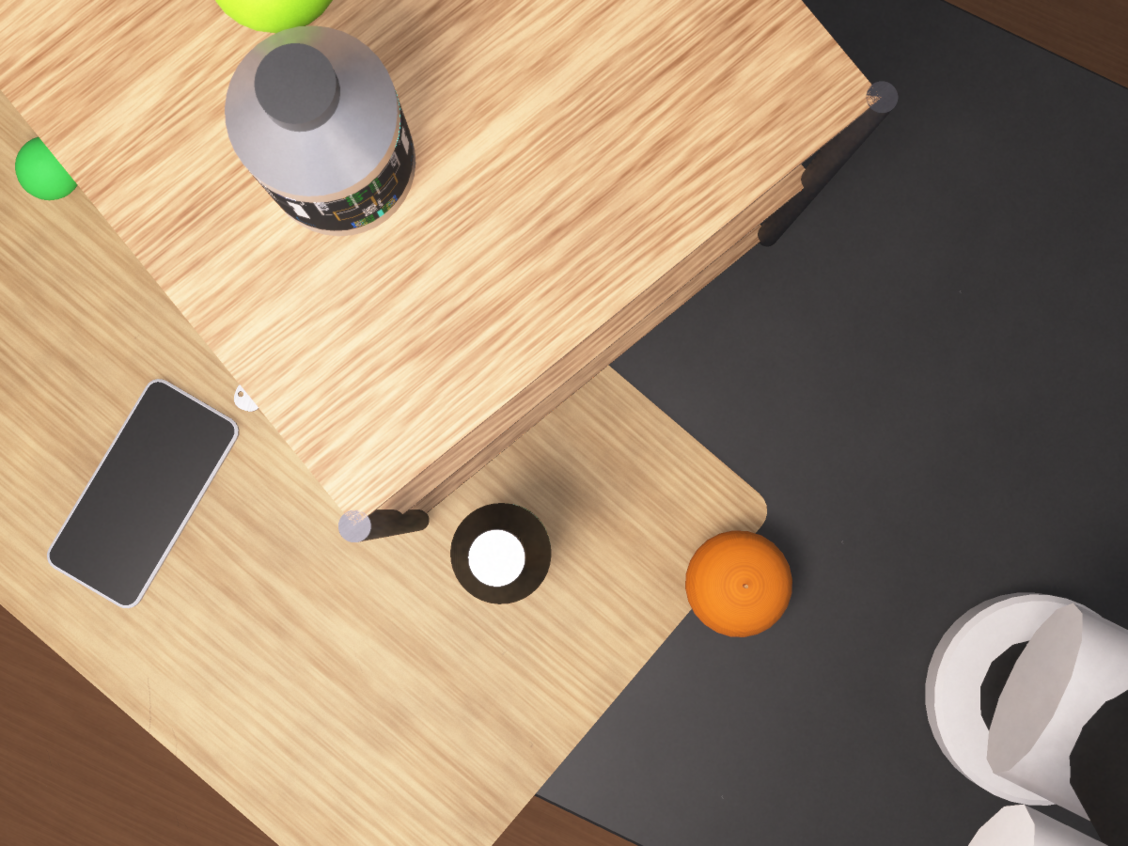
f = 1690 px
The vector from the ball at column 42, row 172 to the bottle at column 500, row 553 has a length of 0.434 metres.
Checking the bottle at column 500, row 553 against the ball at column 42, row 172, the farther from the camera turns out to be the ball.
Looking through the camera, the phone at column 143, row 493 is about 1.128 metres away.
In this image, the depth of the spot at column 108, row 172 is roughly 0.756 metres.
